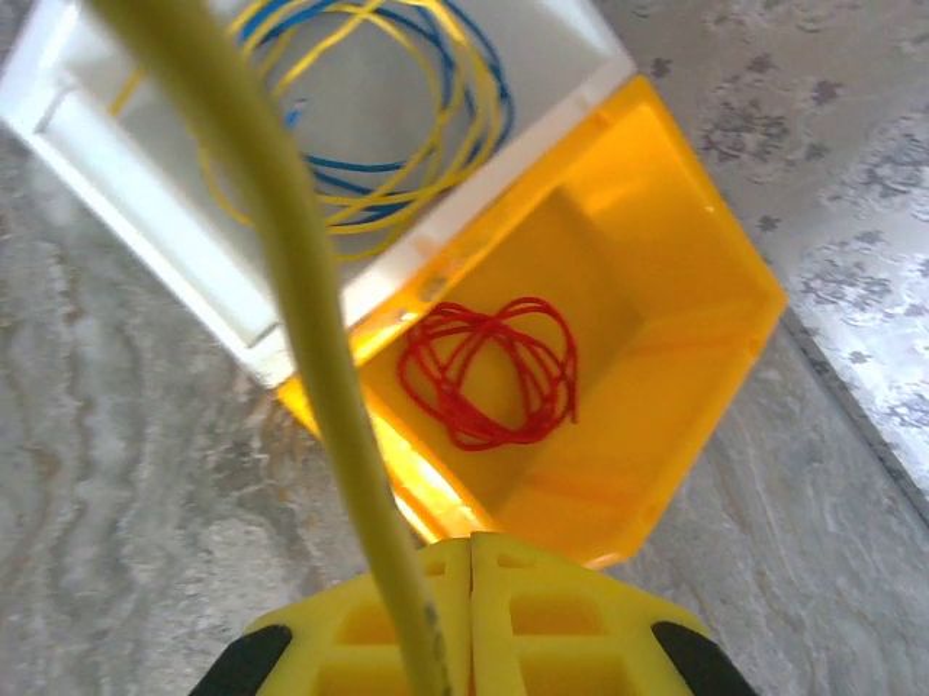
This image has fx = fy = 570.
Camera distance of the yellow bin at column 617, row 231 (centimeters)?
27.8

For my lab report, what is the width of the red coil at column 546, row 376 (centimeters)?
8.0

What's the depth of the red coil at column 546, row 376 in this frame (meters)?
0.263

